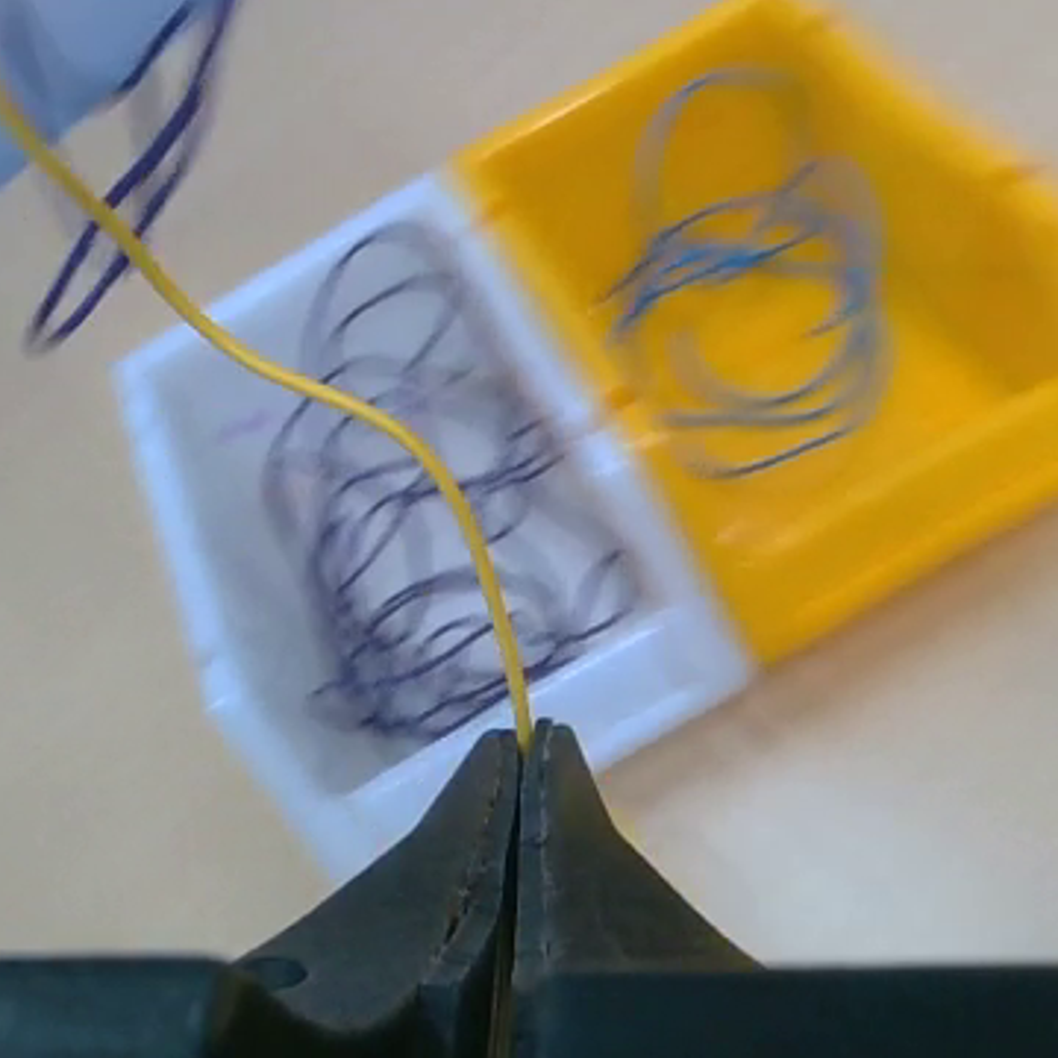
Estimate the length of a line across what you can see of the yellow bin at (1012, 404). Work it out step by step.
Actual size ≈ 11.9 cm
Edge pixels: (607, 414), (1035, 167)
Size in pixels = sqrt((1035 - 607)^2 + (414 - 167)^2) = 494 px
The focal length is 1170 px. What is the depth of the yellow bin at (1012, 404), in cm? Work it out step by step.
Distance = focal length * actual size / size in pixels = 1170 * 11.9 / 494 = 28.2 cm
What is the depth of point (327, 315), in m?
0.365
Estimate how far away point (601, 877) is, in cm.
9.4
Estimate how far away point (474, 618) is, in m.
0.354
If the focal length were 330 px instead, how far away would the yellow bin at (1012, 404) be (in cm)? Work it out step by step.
Distance = focal length * actual size / size in pixels = 330 * 11.9 / 494 = 7.9 cm
